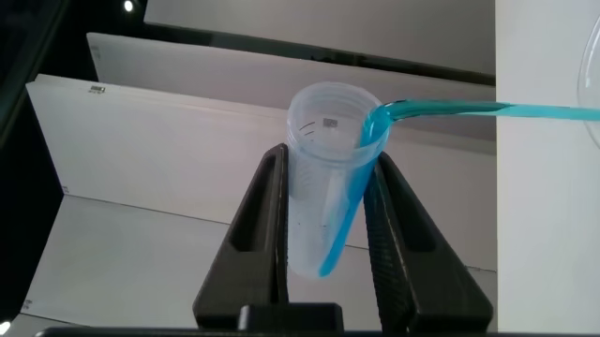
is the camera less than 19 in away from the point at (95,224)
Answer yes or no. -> no
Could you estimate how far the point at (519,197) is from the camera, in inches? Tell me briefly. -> About 10.5 in.
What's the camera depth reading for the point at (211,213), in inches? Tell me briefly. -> Around 41.9 in.
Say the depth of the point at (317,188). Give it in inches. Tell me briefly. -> Roughly 4.3 in from the viewpoint.
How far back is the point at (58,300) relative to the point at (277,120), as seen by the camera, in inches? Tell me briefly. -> The gap is 8.6 in.
